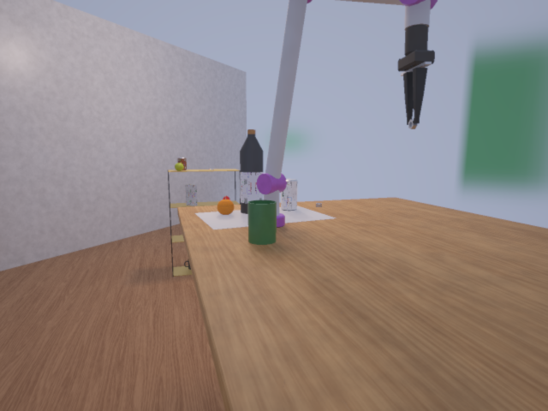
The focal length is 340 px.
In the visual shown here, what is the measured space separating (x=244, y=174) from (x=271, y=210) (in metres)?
0.431

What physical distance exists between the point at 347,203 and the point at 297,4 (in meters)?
0.868

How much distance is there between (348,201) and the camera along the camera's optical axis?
159.4 centimetres

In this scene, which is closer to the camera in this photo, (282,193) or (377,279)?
(377,279)

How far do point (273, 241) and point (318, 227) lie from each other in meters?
0.234

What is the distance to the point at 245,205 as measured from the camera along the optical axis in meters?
1.276

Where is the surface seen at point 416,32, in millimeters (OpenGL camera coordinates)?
(298, 361, -714)

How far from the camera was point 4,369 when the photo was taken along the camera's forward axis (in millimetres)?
1703

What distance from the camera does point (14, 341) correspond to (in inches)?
76.92

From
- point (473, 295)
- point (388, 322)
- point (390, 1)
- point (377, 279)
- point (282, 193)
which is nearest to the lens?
point (388, 322)

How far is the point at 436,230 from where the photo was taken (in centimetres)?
102.2

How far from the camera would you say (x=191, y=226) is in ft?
3.512

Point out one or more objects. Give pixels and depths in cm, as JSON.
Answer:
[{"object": "bottle", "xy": [250, 170], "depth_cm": 124.9}, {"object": "mug", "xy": [262, 222], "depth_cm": 85.5}, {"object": "can", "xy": [289, 196], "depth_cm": 133.3}]

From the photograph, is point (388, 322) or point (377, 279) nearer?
point (388, 322)

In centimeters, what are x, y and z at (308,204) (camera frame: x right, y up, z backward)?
(15.4, 0.6, -151.6)

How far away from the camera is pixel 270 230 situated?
865mm

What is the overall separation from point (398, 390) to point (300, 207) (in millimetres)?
1096

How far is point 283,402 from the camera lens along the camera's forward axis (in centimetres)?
32.5
